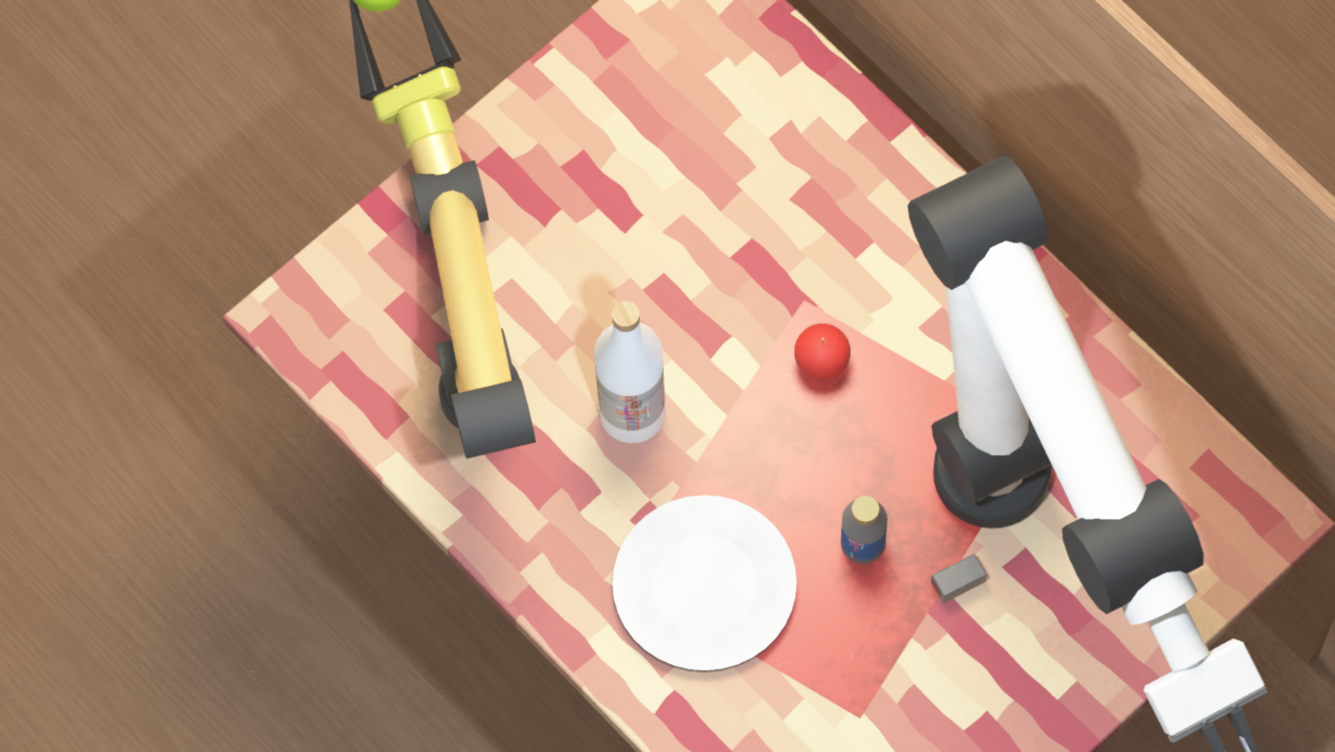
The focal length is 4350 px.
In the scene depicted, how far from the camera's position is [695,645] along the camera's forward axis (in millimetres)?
4882

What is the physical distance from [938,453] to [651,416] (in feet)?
1.073

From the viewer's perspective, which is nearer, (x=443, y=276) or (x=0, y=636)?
(x=443, y=276)

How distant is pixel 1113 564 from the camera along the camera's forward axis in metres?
4.401

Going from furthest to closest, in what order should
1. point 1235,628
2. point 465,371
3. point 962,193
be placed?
point 1235,628
point 465,371
point 962,193

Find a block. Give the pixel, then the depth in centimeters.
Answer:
(958, 578), 488.8 centimeters

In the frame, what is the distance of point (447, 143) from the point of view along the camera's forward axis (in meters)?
5.043

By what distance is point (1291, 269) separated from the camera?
4.663 meters

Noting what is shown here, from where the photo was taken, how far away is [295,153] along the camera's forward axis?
580.7 cm

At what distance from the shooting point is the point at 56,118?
19.132 feet

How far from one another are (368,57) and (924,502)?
837mm

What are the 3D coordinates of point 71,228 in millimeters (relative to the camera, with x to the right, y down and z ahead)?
(-792, -196, 5773)

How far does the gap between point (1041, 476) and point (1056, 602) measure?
5.64 inches

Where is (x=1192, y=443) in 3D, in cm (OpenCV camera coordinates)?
(60.0, 7.7, 497.0)

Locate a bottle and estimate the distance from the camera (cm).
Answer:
[629, 377], 480.1 cm

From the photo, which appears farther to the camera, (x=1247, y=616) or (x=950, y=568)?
(x=1247, y=616)

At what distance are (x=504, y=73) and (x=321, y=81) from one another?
24.6cm

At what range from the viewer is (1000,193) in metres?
4.437

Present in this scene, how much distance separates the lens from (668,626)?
4.895 meters
